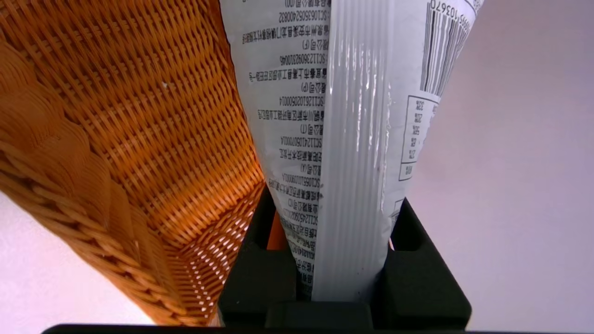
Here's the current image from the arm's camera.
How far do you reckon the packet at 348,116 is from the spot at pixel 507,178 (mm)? Best guess: 355 millimeters.
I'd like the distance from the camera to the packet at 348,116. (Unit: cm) About 6 centimeters.
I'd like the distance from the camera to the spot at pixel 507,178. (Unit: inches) Around 13 inches.
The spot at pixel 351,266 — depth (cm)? Maybe 7 centimeters.
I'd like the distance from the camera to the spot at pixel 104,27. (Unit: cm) 18 centimeters from the camera.
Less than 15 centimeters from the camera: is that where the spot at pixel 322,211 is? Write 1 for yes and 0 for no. 1
